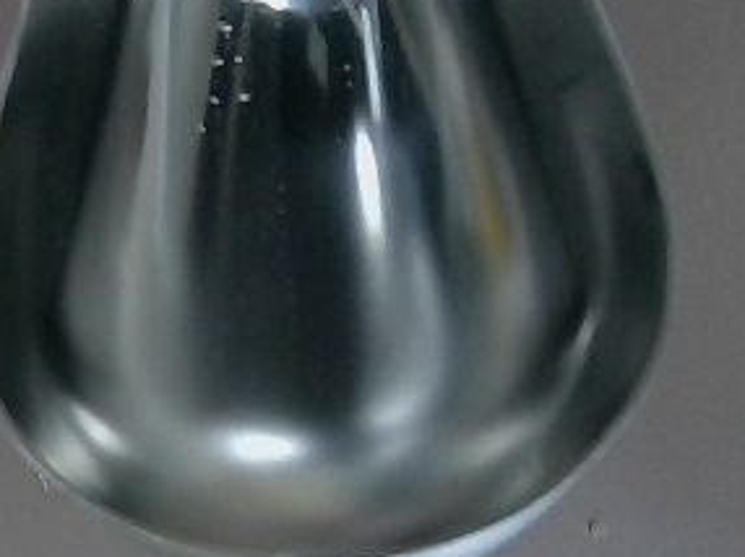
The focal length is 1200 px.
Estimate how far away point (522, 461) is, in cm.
12.7
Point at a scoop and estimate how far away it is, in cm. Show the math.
Pixel: (319, 214)
Edge pixels: (14, 427), (633, 388)
Apparent size = √((633 − 14)² + (427 − 388)²) = 620 px
Actual size ≈ 6.9 cm
Distance from the camera = focal length × actual size ÷ apparent size = 1200 × 6.9 ÷ 620 = 13.4 cm
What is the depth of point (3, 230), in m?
0.142
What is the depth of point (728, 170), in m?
0.413
